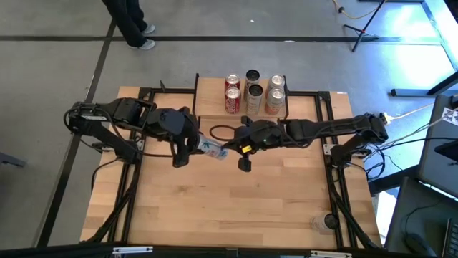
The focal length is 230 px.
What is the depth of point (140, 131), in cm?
55.2
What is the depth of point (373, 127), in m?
0.679
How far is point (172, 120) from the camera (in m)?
0.540
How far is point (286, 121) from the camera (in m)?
0.661
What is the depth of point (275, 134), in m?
0.619
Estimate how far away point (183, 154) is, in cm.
62.2
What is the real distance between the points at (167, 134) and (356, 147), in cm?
63.9
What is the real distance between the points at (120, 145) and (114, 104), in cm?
36.0
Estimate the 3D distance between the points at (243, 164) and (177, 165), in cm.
19.4
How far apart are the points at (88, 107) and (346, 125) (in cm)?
70.8
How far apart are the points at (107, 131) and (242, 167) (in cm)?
49.3
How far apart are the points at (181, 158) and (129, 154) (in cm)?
39.6
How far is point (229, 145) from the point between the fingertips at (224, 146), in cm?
2.9
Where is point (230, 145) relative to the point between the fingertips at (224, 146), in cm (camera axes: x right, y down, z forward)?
2.0, -0.7, -2.4
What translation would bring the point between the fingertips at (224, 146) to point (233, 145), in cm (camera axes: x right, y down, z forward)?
3.1, -0.5, -3.7
